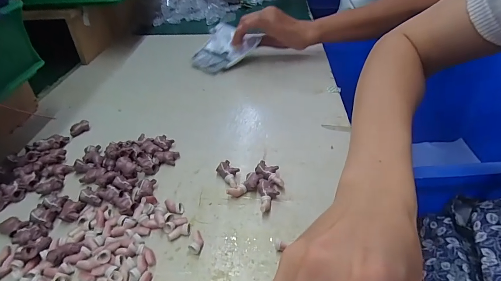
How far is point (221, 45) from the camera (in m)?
0.55
